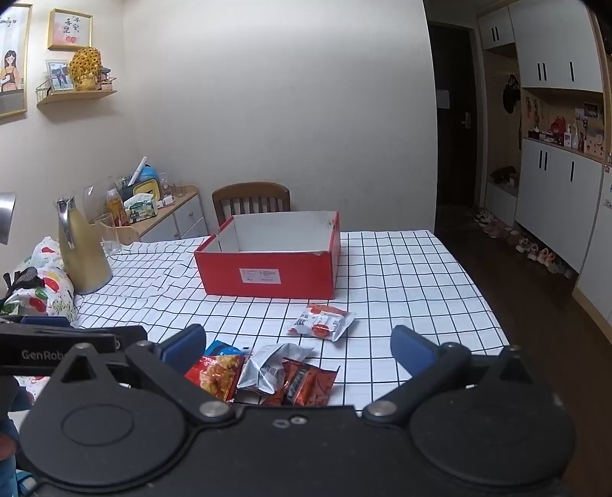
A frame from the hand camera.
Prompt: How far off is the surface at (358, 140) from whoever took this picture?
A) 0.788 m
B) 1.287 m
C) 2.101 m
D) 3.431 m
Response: B) 1.287 m

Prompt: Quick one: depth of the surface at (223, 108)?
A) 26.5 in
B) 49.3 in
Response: B) 49.3 in

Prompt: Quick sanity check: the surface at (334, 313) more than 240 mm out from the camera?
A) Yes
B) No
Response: A) Yes

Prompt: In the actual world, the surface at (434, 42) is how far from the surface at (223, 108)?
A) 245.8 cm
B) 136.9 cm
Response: A) 245.8 cm

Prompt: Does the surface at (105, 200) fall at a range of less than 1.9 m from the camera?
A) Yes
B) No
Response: A) Yes

